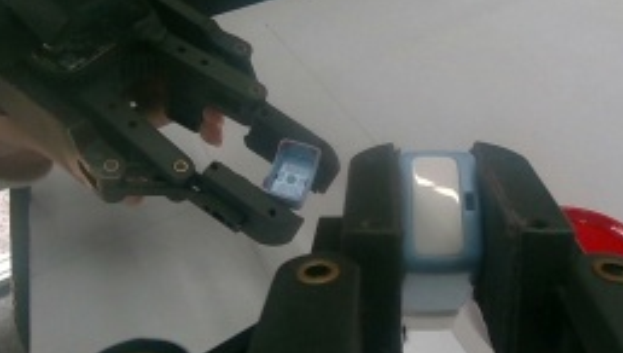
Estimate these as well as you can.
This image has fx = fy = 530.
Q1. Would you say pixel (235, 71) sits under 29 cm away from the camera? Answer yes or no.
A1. Yes

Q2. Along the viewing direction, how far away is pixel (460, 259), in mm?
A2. 85 mm

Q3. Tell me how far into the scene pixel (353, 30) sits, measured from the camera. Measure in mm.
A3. 433 mm

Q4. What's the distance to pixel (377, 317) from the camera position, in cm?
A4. 7.7 cm

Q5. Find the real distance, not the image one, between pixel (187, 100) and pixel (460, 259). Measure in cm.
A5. 17.8 cm

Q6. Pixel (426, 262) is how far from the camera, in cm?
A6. 8.6 cm

